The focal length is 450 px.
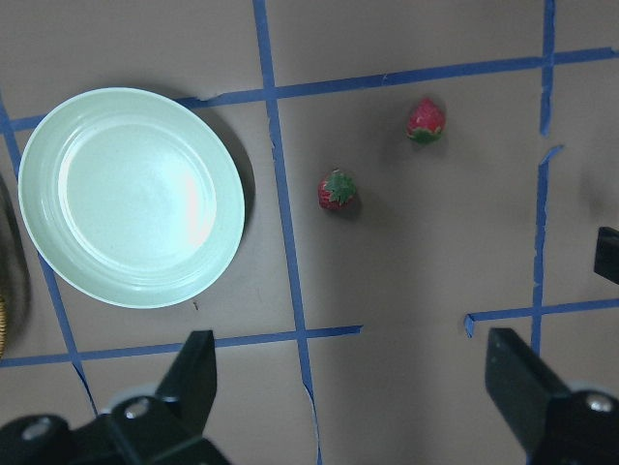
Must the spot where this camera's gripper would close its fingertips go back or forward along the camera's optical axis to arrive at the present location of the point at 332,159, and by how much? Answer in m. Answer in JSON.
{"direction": "forward", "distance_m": 0.247}

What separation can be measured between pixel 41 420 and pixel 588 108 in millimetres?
444

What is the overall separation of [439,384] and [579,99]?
0.305 meters

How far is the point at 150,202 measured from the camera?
16.23 inches

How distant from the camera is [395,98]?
39.0 centimetres

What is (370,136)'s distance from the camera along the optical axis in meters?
0.400

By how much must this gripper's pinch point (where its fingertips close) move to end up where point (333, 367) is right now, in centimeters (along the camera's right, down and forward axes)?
(0.5, 10.4, 31.3)

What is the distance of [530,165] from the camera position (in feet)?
1.339

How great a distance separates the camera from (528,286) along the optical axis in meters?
0.444

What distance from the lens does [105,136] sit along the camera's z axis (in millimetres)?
393

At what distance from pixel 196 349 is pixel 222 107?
302 millimetres

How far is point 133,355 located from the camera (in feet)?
1.530

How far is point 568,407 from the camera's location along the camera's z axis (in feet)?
0.331

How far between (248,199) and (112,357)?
0.735ft

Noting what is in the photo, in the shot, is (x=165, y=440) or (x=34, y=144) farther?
(x=34, y=144)

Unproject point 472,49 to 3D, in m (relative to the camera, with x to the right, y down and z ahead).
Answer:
(0.130, -0.151, 0.379)

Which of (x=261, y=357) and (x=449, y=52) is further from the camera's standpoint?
(x=261, y=357)

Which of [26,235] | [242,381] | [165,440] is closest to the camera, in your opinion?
[165,440]

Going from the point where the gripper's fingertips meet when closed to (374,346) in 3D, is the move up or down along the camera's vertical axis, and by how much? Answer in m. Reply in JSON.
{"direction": "down", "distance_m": 0.080}

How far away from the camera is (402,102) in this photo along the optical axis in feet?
1.285

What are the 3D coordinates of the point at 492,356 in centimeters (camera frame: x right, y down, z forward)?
(5.4, 3.9, 13.9)

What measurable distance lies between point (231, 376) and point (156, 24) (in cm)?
34.1

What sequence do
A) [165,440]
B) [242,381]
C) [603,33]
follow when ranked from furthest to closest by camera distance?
[242,381]
[603,33]
[165,440]

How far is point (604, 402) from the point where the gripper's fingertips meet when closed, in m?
0.080

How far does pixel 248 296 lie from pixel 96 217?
0.520ft

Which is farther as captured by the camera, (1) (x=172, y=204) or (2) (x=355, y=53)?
(1) (x=172, y=204)

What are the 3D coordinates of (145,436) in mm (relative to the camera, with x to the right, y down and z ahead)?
(-34, 40, 88)
